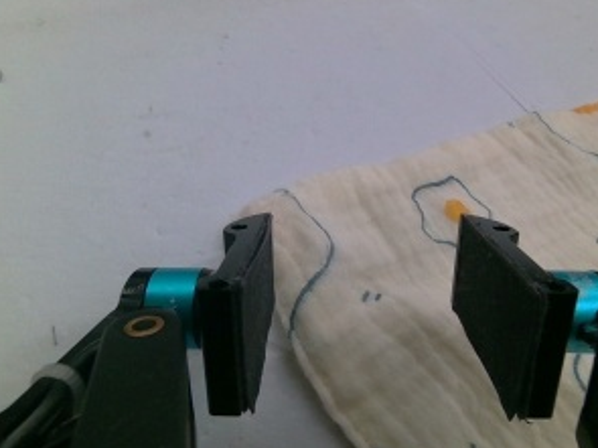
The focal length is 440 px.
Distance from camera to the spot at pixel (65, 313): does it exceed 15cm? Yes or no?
No.
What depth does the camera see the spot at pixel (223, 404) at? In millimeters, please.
75mm.
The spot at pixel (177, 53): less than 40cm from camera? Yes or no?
Yes.
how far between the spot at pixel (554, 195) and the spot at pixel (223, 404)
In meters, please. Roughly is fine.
0.14m.
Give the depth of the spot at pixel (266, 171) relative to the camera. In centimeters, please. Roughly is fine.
15cm.
